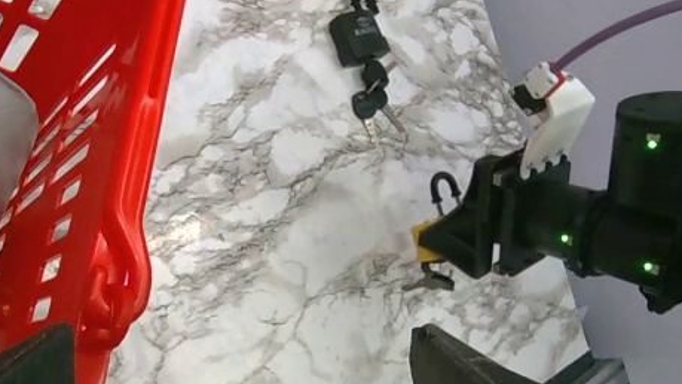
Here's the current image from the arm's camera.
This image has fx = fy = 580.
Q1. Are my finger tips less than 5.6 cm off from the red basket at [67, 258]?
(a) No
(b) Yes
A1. a

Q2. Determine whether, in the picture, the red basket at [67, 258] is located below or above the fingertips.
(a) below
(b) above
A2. b

